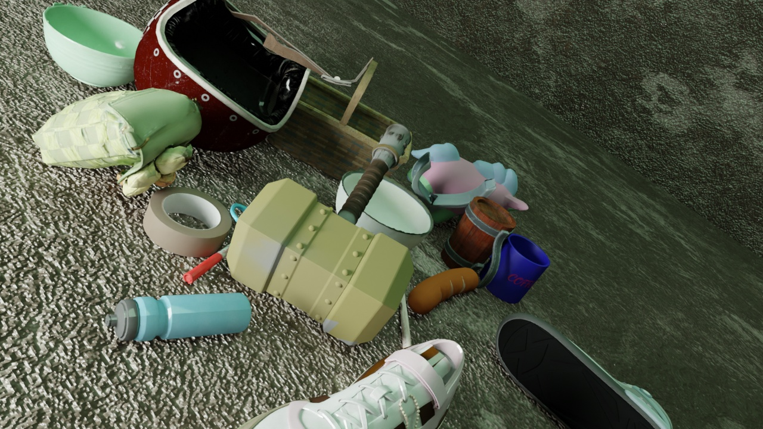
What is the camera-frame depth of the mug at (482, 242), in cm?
87.0
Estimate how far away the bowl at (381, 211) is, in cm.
82.2
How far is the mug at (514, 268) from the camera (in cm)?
90.7
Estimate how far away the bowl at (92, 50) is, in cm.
80.7
